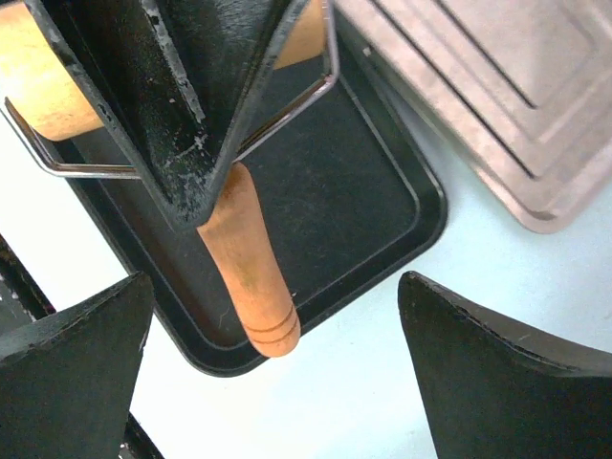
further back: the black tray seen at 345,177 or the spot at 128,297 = black tray seen at 345,177
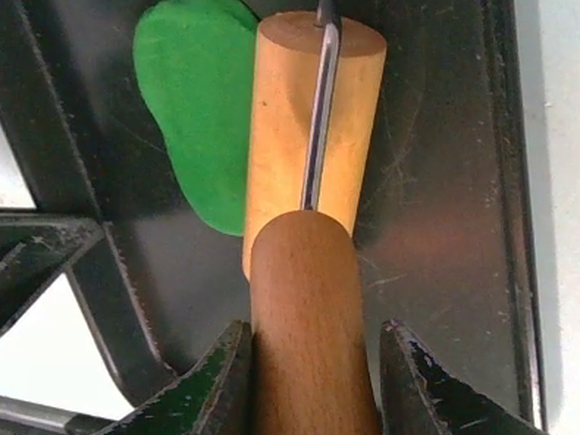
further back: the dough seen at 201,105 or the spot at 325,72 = dough seen at 201,105
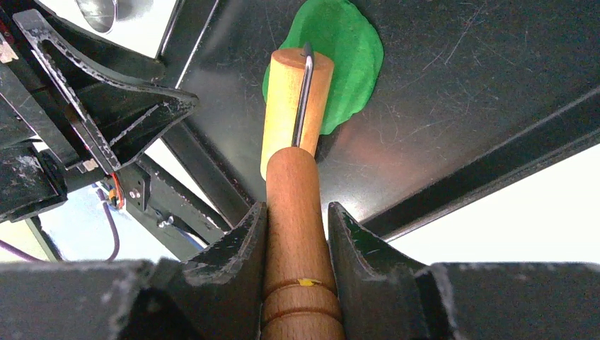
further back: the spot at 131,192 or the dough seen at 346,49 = spot at 131,192
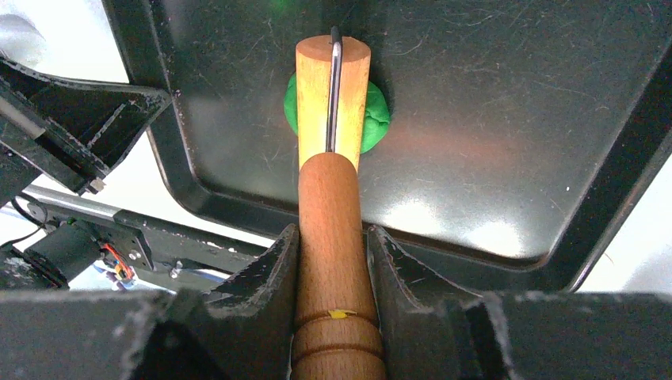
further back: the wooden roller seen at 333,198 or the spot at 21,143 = spot at 21,143
